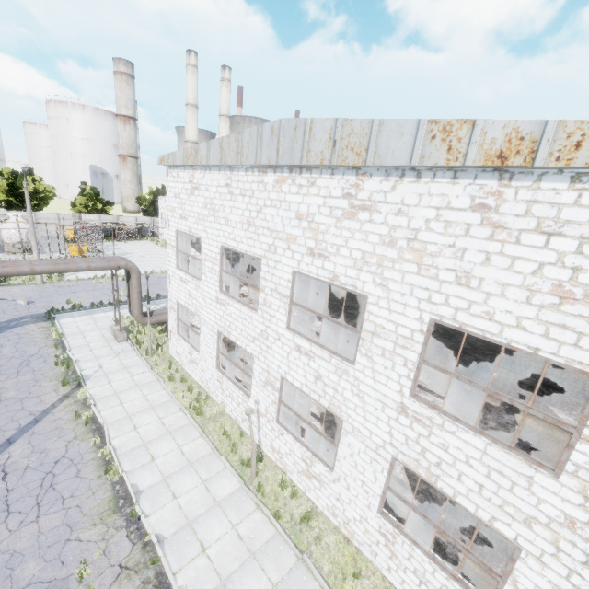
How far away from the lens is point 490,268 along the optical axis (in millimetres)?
5664

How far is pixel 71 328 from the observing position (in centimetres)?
2025

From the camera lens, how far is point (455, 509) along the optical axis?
408 inches

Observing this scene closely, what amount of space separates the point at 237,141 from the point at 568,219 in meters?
9.38

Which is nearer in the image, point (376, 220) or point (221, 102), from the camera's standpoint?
point (376, 220)

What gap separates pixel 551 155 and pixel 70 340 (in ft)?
77.4

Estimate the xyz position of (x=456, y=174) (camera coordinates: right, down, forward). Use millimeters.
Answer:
(3232, -2390, 5859)

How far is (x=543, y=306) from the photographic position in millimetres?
5184

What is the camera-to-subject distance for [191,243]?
56.6ft

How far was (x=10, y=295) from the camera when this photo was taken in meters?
24.2

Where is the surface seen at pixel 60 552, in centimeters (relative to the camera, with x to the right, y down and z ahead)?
(-654, 721, 823)

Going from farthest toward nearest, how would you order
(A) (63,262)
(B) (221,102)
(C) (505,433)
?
(B) (221,102)
(A) (63,262)
(C) (505,433)

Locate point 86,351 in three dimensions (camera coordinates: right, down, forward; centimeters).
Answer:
(-1260, 342, 1780)

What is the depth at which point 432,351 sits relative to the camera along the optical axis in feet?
40.5

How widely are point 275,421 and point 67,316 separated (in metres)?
19.5

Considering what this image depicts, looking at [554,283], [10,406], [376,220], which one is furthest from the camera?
[10,406]

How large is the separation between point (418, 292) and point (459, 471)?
13.5 ft

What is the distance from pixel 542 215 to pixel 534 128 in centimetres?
141

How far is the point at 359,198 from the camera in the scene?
7.49 m

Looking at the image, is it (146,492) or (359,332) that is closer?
(359,332)

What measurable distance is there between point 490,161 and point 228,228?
9.12 m

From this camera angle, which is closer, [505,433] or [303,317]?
[505,433]

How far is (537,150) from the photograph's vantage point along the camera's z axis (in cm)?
473
